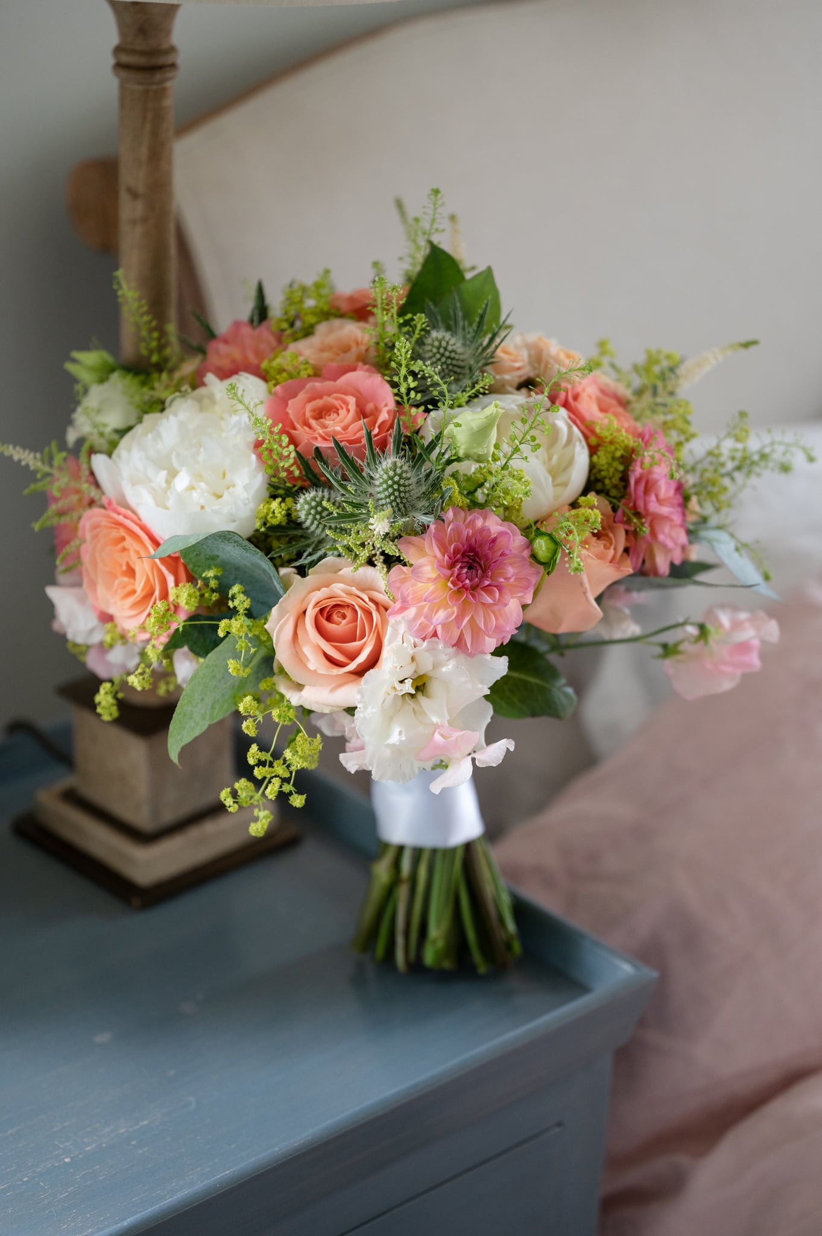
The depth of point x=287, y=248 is 101 centimetres.
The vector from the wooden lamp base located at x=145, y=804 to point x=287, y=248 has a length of 33 centimetres.
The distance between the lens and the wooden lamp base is 90 centimetres.
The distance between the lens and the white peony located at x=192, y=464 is 69 centimetres.
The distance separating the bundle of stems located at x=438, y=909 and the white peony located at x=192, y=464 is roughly 25 centimetres.
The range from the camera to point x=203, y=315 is 100 centimetres.
